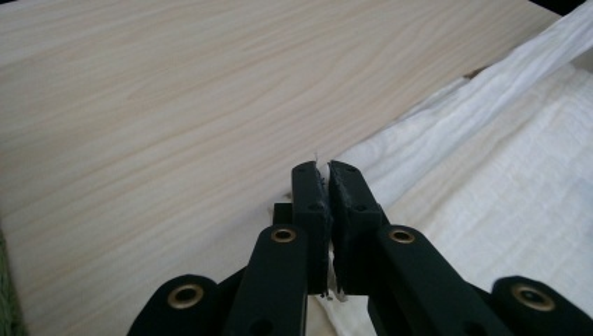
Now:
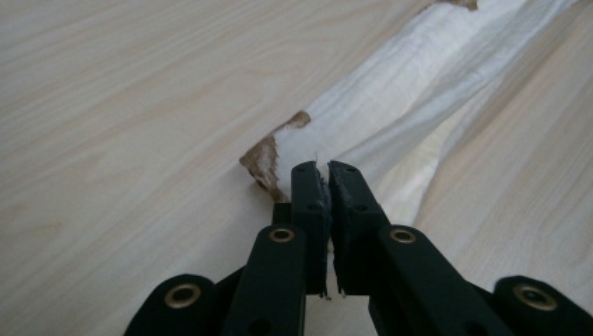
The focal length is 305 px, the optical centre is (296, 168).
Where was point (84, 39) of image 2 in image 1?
[200, 152]
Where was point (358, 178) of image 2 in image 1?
on the gripper
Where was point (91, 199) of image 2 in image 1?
out of view
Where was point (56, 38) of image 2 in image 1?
[172, 148]
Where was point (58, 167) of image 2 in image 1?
hidden
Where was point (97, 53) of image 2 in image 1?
[213, 171]
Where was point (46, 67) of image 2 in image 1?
[164, 183]
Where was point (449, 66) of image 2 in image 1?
[574, 228]
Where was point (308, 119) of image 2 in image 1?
hidden
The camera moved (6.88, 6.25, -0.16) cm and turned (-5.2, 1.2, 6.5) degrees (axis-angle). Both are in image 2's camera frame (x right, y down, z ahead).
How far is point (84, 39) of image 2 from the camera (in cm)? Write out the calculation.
Same point in image 1: (200, 152)
Lens distortion: small
Corrected for the turn = (200, 152) rotated by (5.2, -1.2, -6.5) degrees = (189, 135)
Shift in x = 189 - 84 = 105 px
Pixels from centre = 189 - 296 = -107 px
Depth = (focal length · move right - pixels from centre · move ahead) / shift = (305 · 6.88 - (-107) · (-0.16)) / 105 = (2098.4 - 17.12) / 105 = 2081.28 / 105 = 19.8 cm
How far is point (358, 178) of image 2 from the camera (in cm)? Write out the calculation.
Same point in image 1: it moves with the camera, so can't triangulate
Depth ≈ 9.4 cm
